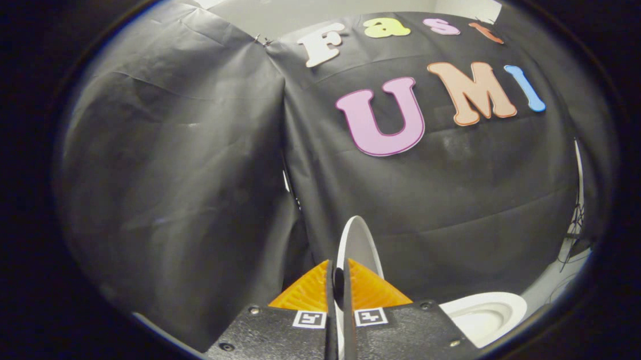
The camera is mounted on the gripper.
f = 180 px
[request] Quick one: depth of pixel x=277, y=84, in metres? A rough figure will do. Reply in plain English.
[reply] Pixel x=277, y=84 sits 0.78 metres from the camera.
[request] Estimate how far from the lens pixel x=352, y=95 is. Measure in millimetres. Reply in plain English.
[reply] The camera is separated from pixel x=352, y=95 by 664 millimetres.
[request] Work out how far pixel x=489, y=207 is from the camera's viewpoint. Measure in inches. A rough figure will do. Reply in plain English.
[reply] Along the camera's viewing axis, pixel x=489, y=207 is 15 inches out.
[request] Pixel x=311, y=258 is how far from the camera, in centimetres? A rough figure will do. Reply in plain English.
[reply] Pixel x=311, y=258 appears at a camera distance of 58 centimetres.
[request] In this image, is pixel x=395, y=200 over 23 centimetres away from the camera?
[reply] yes
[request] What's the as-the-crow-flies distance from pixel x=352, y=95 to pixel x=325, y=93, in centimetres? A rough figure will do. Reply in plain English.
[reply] The distance of pixel x=352, y=95 from pixel x=325, y=93 is about 14 centimetres.
